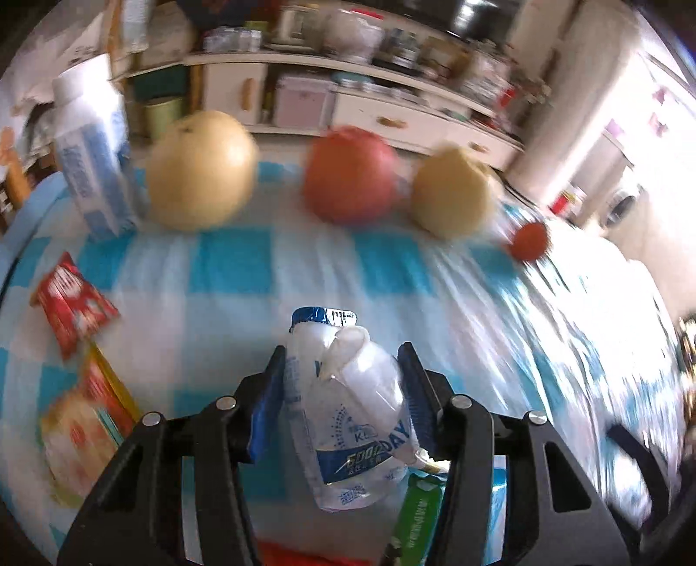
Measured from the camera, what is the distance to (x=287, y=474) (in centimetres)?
10.0

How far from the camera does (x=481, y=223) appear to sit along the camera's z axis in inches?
7.54

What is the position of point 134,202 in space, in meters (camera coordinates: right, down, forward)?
(-0.151, -0.059, 0.141)

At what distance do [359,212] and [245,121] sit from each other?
1.063 metres

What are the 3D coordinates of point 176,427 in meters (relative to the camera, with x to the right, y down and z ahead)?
(-0.053, 0.045, 0.063)

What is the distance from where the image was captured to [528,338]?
7.17 inches

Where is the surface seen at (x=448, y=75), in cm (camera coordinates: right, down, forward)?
(53.4, -106.3, 97.5)

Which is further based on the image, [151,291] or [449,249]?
[449,249]

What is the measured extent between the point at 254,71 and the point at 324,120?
377mm

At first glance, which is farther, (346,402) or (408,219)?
(408,219)

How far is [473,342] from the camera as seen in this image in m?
0.167

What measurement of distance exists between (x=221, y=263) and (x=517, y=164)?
177.2 centimetres

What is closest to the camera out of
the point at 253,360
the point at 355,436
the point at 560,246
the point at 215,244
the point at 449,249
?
the point at 355,436

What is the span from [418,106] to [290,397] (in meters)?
1.297

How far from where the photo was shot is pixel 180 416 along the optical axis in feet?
0.334

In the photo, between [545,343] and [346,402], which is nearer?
[346,402]

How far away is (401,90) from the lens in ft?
3.164

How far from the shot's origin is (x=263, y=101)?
2.900 ft

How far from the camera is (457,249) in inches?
8.61

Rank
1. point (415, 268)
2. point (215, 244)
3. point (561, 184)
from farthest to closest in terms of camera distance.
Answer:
point (561, 184), point (415, 268), point (215, 244)

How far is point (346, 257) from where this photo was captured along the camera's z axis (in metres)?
0.184

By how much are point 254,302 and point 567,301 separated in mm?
321

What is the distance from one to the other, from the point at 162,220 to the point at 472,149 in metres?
1.490
